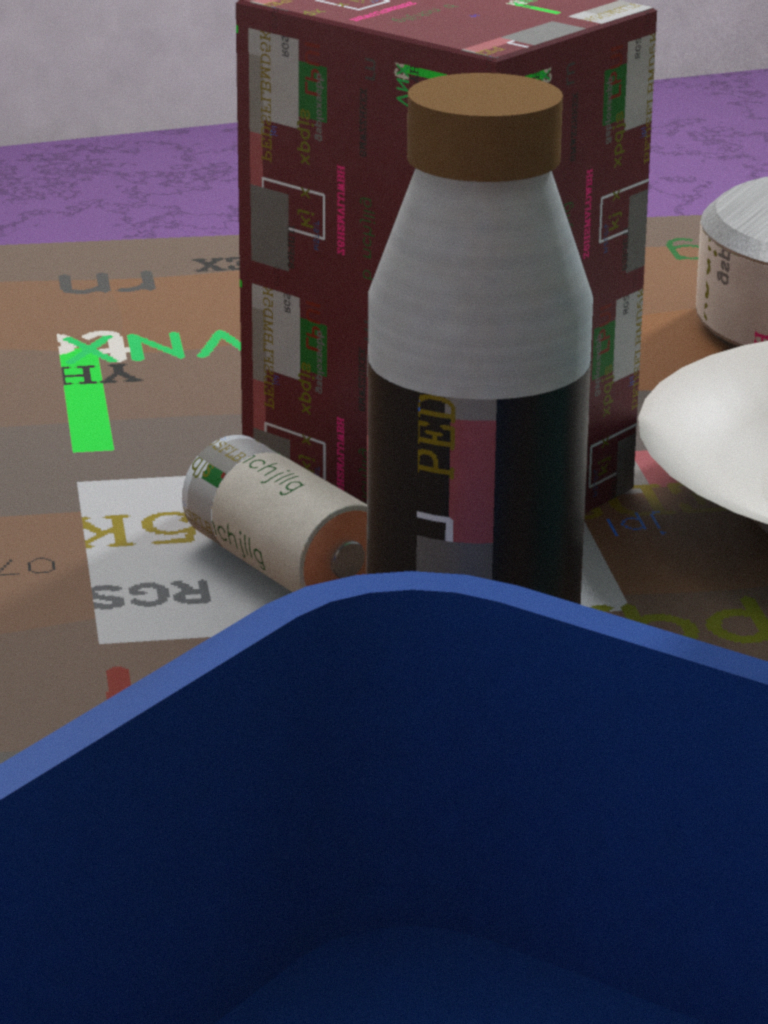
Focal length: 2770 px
(1) What depth would a depth sensor at the camera report for the battery @ 275,514?
Solution: The battery @ 275,514 sits about 63.1 cm away.
(2) Say which is more distant from the camera: the spot at pixel 273,144 or the bottle @ 480,347.
Solution: Looks like the spot at pixel 273,144.
(3) Please report the distance between the lens and the spot at pixel 586,47.
Solution: Close to 62.8 cm.
(4) the camera and the spot at pixel 653,204 less than 100 cm apart?
Solution: no
(5) Depth estimate for the spot at pixel 239,646, please.
Solution: Close to 46.1 cm.
(6) If I'm looking through this camera, how far away is the spot at pixel 254,79?
Solution: It's about 65.3 cm away.
(7) Camera distance of the spot at pixel 368,564?
Solution: Estimated at 57.3 cm.
